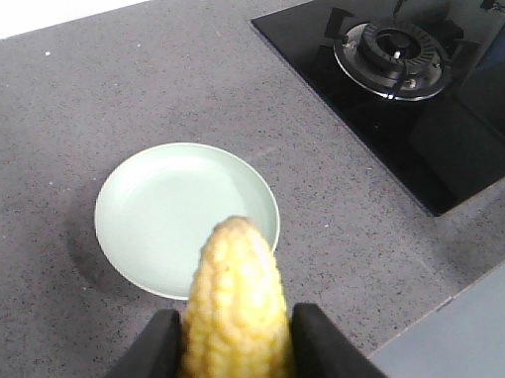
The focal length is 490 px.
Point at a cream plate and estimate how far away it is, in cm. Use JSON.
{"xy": [161, 202], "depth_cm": 54.6}
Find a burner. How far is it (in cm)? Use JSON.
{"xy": [388, 56], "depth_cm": 69.6}
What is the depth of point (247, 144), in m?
0.620
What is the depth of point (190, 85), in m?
0.663
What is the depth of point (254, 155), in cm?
61.1
